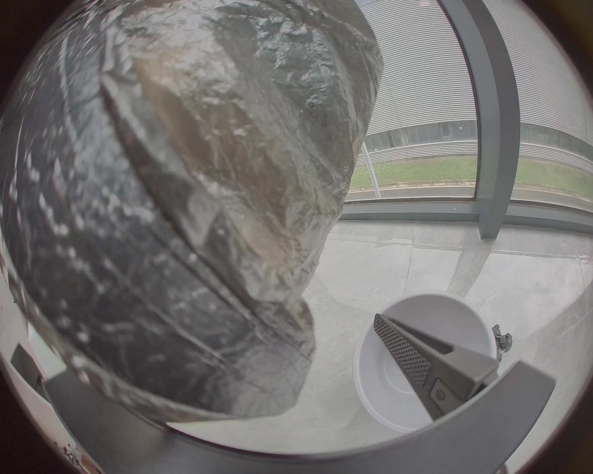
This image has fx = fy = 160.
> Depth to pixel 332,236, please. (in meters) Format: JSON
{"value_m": 0.784}
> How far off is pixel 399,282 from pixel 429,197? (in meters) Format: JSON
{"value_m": 0.393}
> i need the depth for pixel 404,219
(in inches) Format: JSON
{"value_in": 23.8}
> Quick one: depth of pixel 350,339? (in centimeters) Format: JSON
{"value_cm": 42.8}
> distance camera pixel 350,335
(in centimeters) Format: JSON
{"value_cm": 43.7}
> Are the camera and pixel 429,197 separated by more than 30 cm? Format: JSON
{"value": true}
